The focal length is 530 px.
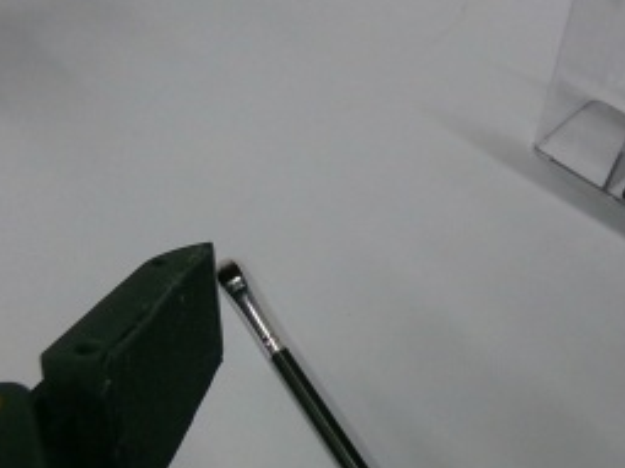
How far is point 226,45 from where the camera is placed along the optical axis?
335mm

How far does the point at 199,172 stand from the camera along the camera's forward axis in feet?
0.877

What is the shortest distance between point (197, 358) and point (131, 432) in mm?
21

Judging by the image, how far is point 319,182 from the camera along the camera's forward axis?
0.836ft

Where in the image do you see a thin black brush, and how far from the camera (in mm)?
[305, 390], 189 mm

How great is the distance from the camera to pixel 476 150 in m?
0.257

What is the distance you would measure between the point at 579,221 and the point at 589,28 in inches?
3.18

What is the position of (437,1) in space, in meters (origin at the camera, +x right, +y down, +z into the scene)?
(0.083, -0.155, 0.346)

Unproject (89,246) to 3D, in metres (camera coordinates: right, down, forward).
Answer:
(-0.097, 0.005, 0.246)

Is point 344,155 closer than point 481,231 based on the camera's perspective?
No

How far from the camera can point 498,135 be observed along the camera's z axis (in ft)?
0.859

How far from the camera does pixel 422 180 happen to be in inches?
9.78

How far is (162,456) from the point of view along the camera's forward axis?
0.078 m

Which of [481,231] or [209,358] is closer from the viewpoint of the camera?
[209,358]

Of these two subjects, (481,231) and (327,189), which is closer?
(481,231)

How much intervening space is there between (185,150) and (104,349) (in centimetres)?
22.2

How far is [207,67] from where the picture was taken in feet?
1.058

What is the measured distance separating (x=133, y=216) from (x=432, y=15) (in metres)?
0.221
